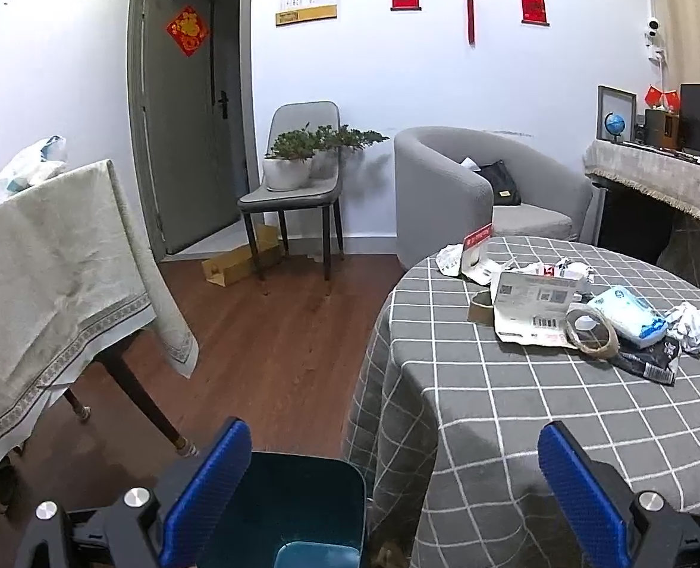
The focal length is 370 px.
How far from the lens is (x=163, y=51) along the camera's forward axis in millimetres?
1881

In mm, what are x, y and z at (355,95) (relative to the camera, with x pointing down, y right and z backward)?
(-938, 4, -1651)

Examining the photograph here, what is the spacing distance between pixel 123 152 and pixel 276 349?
1704mm

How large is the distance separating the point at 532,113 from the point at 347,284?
1255 mm

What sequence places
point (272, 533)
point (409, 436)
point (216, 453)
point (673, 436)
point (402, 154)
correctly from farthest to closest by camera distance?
point (402, 154)
point (272, 533)
point (409, 436)
point (673, 436)
point (216, 453)

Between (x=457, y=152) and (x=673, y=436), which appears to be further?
(x=457, y=152)

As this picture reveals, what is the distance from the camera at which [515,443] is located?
0.203 meters

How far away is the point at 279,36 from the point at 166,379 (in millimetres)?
1682

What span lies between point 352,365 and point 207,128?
88.63 inches

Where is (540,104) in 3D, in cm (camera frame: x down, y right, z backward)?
(-92.6, 90.8, -148.7)

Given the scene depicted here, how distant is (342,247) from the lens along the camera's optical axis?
1.907 m

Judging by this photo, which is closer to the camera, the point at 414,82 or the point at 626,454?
the point at 626,454

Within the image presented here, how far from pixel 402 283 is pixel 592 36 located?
1916mm

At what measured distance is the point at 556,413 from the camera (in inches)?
8.72

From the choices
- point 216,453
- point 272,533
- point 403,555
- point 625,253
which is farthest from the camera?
point 625,253

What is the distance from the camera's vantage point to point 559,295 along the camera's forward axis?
297 millimetres

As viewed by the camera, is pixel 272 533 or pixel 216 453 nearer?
pixel 216 453

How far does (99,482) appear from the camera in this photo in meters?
0.722

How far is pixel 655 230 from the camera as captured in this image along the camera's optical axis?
1340mm

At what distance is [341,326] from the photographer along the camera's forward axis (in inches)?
52.97

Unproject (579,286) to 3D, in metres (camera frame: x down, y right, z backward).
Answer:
(-0.003, 0.258, -0.356)

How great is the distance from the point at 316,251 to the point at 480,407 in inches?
71.84

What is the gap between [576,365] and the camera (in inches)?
10.48
